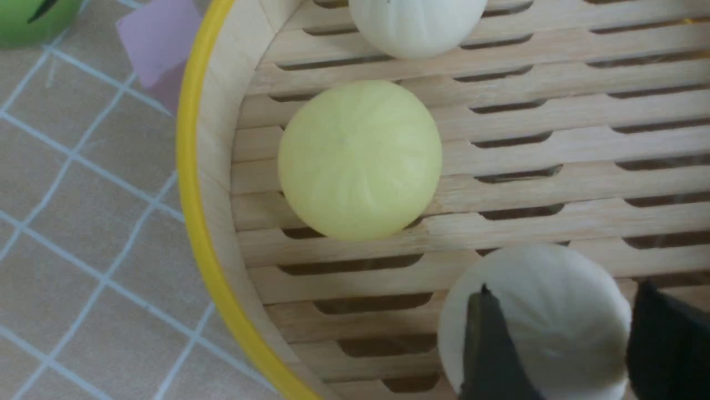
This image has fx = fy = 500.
The direct distance between the surface at <350, 329> and the off-white bun @ <548, 333> works out to seven centimetres.
Between the off-white bun @ <548, 333> and the surface at <447, 204>, the one more in the foreground is the off-white bun @ <548, 333>.
The depth of the surface at <116, 318> is twenty-three centimetres.
The photo places the surface at <62, 196> at a depth of twenty-four centimetres.
The surface at <116, 318> and the surface at <447, 204> are sixteen centimetres apart.
Seen from the camera, of the surface at <30, 118> and the surface at <547, 21> the further one is the surface at <30, 118>.
From where the picture was taken, the surface at <397, 73> is about twenty centimetres away.
Seen from the camera, the surface at <350, 329> lies at a depth of eighteen centimetres.
